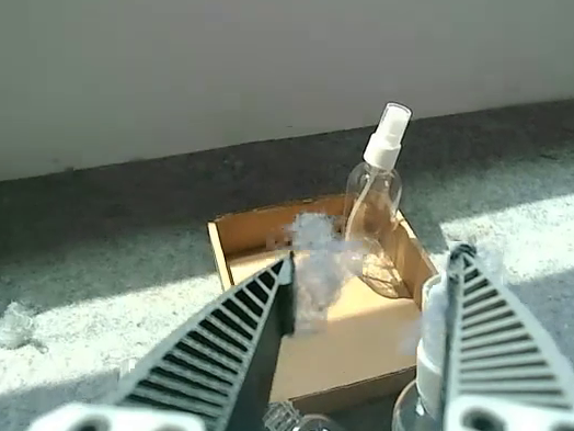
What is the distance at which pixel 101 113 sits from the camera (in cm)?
44.7

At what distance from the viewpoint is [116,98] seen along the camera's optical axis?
0.441 m

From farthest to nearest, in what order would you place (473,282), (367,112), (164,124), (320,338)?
(367,112) > (164,124) > (320,338) > (473,282)

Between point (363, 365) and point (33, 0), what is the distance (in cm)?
35.7

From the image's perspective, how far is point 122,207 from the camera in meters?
0.449

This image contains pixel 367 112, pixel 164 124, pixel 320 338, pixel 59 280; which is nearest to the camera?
pixel 320 338

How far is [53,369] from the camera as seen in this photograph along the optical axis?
1.133 ft

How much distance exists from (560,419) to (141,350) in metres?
0.325

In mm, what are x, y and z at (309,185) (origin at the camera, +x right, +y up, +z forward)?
(22, 29, 481)

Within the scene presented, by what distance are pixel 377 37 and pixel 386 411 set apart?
337 mm

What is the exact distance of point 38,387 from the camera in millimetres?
336

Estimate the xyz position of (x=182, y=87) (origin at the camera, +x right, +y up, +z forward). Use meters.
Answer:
(-0.095, 0.117, 0.452)

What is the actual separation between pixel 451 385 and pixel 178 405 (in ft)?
0.155

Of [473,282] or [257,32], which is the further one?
[257,32]

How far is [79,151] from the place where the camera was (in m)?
0.468

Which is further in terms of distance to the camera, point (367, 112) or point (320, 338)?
point (367, 112)

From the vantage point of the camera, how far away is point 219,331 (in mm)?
106

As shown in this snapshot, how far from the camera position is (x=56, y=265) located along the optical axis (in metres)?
0.404

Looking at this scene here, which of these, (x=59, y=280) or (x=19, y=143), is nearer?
(x=59, y=280)

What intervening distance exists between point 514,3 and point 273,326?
506mm

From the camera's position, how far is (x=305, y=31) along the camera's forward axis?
1.467 ft

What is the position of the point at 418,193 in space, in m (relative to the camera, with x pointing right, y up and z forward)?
(0.130, 0.022, 0.481)

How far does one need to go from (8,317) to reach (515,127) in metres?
0.535
